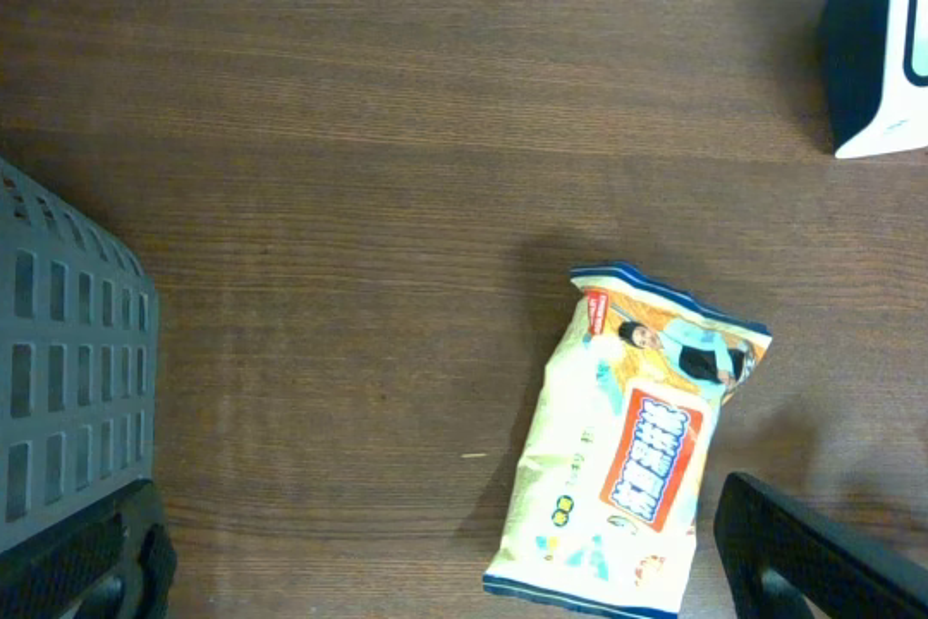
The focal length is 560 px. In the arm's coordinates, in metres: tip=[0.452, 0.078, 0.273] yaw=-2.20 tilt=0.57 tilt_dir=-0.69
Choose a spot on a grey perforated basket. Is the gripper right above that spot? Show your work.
Grey perforated basket: pixel (24, 298)
Going straight down, the gripper lands at: (426, 408)
Offset right in the picture ≈ -0.149 m
Offset up in the picture ≈ 0.049 m
Picture right, in the arm's axes = (cos(yaw), sin(yaw)) = (cos(-2.20), sin(-2.20)) = (-0.589, -0.808)
Picture up, in the arm's axes = (-sin(yaw), cos(yaw)) = (0.808, -0.589)
Move = offset right · picture right + offset up · picture up = -0.149 · (-0.589, -0.808) + 0.049 · (0.808, -0.589) = (0.127, 0.092) m
New position = tip + move = (0.452, 0.078) + (0.127, 0.092) = (0.579, 0.170) m
Distance to move = √(0.127² + 0.092²) = 0.157 m
Lined up (within 0.02 m)? 0.157 ≥ 0.02, so no
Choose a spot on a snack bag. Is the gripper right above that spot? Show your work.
Snack bag: pixel (655, 358)
Going straight down, the gripper lands at: (426, 408)
Offset right in the picture ≈ 0.138 m
Offset up in the picture ≈ 0.033 m
Picture right, in the arm's axes = (cos(yaw), sin(yaw)) = (cos(-2.20), sin(-2.20)) = (-0.589, -0.808)
Picture up, in the arm's axes = (-sin(yaw), cos(yaw)) = (0.808, -0.589)
Move = offset right · picture right + offset up · picture up = 0.138 · (-0.589, -0.808) + 0.033 · (0.808, -0.589) = (-0.055, -0.131) m
New position = tip + move = (0.452, 0.078) + (-0.055, -0.131) = (0.397, -0.053) m
Distance to move = √((-0.055)² + (-0.131)²) = 0.142 m
Lined up (within 0.02 m)? 0.142 ≥ 0.02, so no
